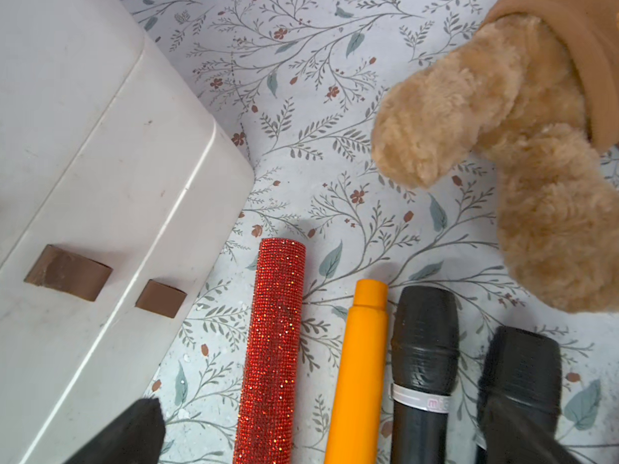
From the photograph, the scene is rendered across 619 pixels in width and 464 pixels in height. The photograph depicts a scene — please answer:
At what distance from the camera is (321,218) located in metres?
0.305

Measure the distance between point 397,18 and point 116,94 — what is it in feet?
0.970

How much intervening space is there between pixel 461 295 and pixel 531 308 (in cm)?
4.9

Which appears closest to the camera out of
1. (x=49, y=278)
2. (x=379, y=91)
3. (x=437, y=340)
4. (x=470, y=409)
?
(x=49, y=278)

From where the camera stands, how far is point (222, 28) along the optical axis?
0.417m

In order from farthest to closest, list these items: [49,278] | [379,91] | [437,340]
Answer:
[379,91] > [437,340] > [49,278]

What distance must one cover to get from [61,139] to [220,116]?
21.6 cm

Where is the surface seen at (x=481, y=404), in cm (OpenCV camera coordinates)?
(10.8, 10.0, 20.6)

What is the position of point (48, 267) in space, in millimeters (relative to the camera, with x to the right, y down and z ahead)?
(-137, 17, 184)

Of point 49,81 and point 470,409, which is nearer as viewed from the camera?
point 49,81

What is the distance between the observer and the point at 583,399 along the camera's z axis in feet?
0.709

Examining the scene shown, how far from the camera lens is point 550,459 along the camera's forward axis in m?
0.070

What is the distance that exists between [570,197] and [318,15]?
327 mm

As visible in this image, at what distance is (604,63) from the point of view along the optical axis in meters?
0.195

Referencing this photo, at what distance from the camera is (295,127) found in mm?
343

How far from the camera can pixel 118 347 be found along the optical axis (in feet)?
0.820

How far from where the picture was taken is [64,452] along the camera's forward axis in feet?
0.789

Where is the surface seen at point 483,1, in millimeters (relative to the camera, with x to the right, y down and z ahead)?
(177, -219, 333)

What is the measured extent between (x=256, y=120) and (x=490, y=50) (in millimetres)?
230

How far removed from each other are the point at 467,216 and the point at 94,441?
27.0 centimetres

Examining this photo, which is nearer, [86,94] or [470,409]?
[86,94]

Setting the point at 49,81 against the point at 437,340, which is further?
the point at 437,340

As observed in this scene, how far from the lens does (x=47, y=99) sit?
6.31 inches
